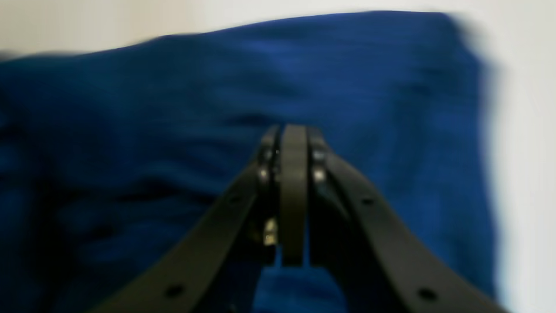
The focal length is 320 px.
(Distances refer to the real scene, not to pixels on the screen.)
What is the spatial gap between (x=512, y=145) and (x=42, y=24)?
0.333 m

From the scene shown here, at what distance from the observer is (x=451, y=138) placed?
0.192 m

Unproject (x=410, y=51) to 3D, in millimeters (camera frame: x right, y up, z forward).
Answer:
(83, 65, 199)

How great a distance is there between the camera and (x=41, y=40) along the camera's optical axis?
251 mm

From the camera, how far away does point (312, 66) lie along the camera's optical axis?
20.7cm

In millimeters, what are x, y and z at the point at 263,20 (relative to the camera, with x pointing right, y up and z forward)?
(-9, 89, 221)

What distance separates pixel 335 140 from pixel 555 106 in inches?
5.24

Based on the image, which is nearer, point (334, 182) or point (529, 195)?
point (334, 182)

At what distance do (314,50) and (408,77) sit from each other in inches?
2.41

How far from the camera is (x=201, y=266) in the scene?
6.2 cm

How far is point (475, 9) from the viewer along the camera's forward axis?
19.8 cm

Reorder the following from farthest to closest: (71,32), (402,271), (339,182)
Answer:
(71,32), (339,182), (402,271)

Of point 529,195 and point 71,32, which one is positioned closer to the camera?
point 529,195

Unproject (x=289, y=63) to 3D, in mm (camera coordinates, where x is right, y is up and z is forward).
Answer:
(8, 59, 208)

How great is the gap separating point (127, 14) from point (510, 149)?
0.881 feet

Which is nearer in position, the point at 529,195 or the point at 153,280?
the point at 153,280

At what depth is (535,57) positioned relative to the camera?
18.8 cm

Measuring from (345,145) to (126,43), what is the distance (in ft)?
0.557

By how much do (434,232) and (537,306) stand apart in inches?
2.80

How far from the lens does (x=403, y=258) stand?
6.0 cm

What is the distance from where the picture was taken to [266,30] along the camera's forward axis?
215mm

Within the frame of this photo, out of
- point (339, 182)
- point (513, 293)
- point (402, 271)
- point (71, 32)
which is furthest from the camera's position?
point (71, 32)

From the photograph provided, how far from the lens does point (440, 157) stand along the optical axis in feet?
0.628
